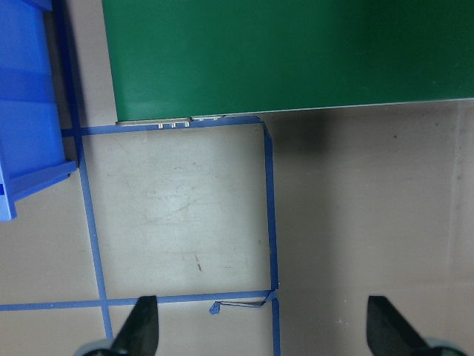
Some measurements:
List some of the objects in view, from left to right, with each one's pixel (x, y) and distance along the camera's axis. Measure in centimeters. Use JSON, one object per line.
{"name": "blue plastic bin", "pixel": [32, 159], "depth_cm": 36.8}
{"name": "blue tape", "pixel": [61, 12], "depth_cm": 40.6}
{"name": "blue tape", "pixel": [89, 303], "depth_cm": 48.4}
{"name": "blue tape", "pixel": [127, 301], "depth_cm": 48.3}
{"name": "green board", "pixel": [169, 58], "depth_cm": 35.2}
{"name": "blue tape", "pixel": [215, 308], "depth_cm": 48.4}
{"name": "blue tape", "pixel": [256, 294], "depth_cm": 47.9}
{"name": "blue tape", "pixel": [268, 143], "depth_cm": 43.9}
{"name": "blue tape", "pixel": [276, 333], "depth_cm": 49.2}

